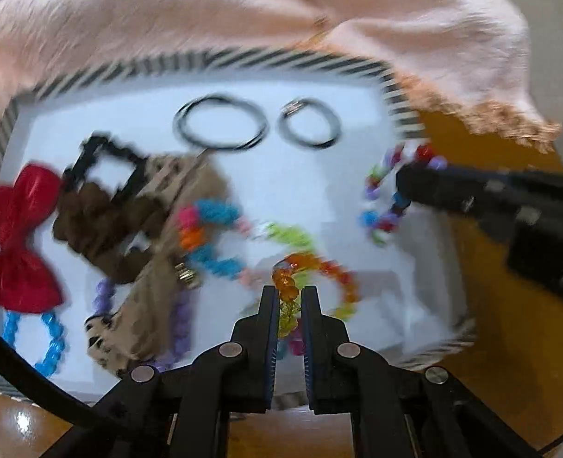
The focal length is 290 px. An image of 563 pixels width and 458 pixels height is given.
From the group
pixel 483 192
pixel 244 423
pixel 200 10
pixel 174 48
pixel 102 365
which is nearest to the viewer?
pixel 483 192

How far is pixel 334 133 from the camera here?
20.8cm

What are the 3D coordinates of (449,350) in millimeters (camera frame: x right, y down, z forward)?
(103, 76, 143)

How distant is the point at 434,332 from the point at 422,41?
26.9 cm

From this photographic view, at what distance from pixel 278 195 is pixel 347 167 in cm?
5.8

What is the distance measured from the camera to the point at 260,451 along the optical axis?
0.138 m

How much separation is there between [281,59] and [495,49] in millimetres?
230

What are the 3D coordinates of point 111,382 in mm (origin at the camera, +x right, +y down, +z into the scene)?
(-106, 96, 135)

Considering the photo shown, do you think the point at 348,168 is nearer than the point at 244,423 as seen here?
No

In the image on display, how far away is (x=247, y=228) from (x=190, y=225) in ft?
0.138

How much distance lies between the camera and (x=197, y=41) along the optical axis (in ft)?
0.692

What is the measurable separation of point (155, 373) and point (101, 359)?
0.266ft

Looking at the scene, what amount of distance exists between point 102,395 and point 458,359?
254 millimetres

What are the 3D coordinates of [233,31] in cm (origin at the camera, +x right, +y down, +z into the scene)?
(-4.5, -17.6, 20.8)

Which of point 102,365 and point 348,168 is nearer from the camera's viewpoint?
point 102,365

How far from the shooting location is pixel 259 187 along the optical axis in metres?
0.186

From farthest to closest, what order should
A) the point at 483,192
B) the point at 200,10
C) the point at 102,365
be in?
the point at 200,10 → the point at 102,365 → the point at 483,192

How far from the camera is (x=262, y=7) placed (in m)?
0.187

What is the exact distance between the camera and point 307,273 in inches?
6.82

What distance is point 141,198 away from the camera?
156 mm

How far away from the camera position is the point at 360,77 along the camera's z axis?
21.4cm

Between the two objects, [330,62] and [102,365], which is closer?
[102,365]

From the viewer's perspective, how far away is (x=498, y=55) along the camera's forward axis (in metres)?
0.193
